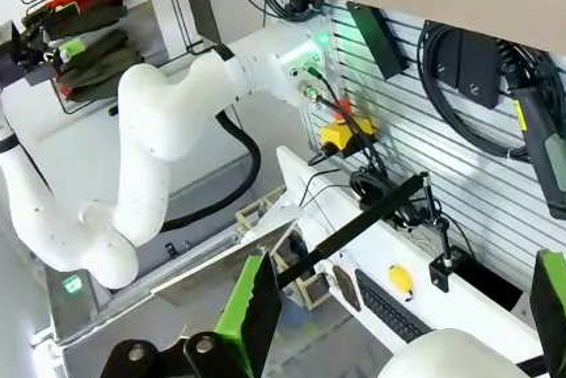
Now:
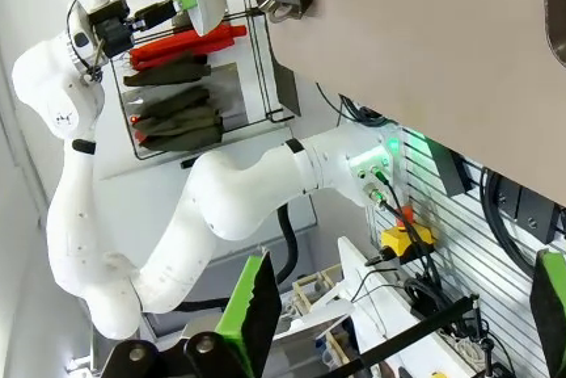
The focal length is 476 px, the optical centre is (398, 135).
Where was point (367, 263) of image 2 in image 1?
[309, 163]
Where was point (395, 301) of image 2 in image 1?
[342, 200]
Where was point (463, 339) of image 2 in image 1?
[416, 227]
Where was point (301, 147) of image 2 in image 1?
[230, 53]
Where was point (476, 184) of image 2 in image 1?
[412, 61]
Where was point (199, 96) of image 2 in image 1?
[118, 39]
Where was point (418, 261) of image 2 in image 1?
[361, 154]
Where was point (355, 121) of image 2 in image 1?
[281, 18]
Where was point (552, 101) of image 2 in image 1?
out of view
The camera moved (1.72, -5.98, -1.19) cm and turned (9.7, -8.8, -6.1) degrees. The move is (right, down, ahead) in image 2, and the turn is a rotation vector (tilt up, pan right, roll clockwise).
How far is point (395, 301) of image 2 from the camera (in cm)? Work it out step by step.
Same point in image 1: (342, 200)
Lens distortion: too large to triangulate
Depth by eye ≈ 103.6 cm
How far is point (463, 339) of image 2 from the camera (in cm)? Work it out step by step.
Same point in image 1: (416, 227)
Lens distortion: too large to triangulate
Depth by eye ≈ 87.8 cm
